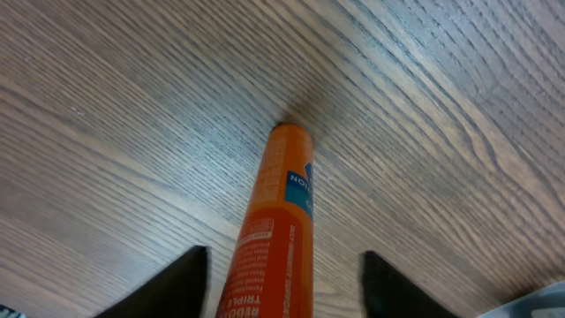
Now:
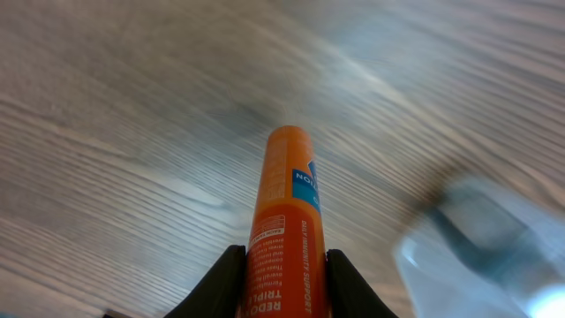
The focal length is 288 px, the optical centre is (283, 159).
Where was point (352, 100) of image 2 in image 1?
[475, 179]
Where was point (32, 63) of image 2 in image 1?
[49, 45]
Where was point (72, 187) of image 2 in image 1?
[87, 201]
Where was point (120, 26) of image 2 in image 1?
[187, 20]
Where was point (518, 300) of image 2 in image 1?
out of view
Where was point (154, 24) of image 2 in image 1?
[237, 28]
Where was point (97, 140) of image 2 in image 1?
[127, 157]
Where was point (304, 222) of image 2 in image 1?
on the gripper
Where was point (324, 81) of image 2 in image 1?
[449, 151]
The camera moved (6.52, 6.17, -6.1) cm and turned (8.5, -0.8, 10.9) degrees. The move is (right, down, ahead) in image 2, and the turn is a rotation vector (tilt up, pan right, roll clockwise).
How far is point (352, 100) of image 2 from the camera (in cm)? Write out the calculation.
Same point in image 1: (475, 179)
Lens distortion: small
With the camera's turn undone = (475, 179) rotated by (-8.5, 0.8, -10.9) degrees = (488, 185)
Disparity in x = 488 − 352 = 136 px
Pixels from centre = 488 − 283 = 205 px
Depth = (focal length × move right − pixels from centre × move ahead) / disparity = (288 × 6.52 − 205 × (-6.1)) / 136 = (1877.76 − (-1250.5)) / 136 = 3128.26 / 136 = 23.0 cm
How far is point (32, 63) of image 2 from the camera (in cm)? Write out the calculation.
Same point in image 1: (49, 45)
Lens distortion: small
With the camera's turn undone = (49, 45) rotated by (-8.5, 0.8, -10.9) degrees = (51, 136)
Disparity in y = 136 − 63 = 73 px
Pixels from centre = 136 − 159 = -23 px
Depth = (focal length × move down − pixels from centre × move ahead) / disparity = (288 × 6.17 − (-23) × (-6.1)) / 73 = (1776.96 − 140.3) / 73 = 1636.66 / 73 = 22.4 cm
